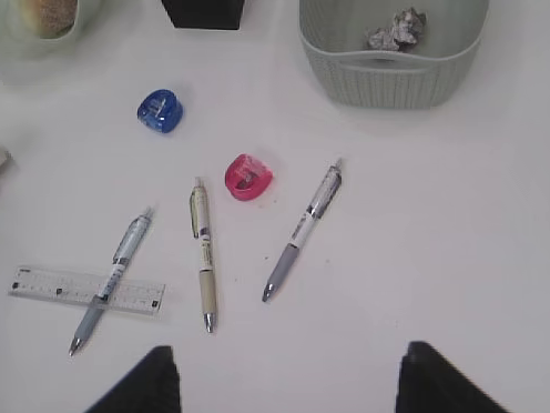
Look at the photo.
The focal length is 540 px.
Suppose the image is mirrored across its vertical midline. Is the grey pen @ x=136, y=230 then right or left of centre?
Right
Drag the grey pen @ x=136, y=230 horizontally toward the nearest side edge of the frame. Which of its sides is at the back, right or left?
Right
